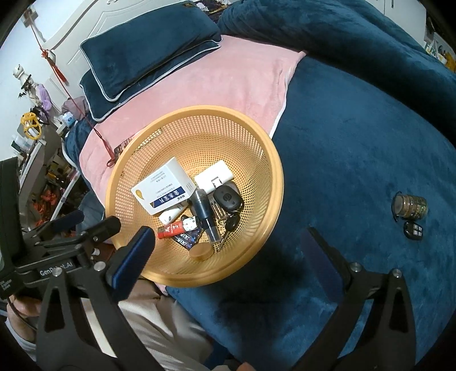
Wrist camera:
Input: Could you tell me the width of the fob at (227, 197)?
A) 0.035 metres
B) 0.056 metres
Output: A
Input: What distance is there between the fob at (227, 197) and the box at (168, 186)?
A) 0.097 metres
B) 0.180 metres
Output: A
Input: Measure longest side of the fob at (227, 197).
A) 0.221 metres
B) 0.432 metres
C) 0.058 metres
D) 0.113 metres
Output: C
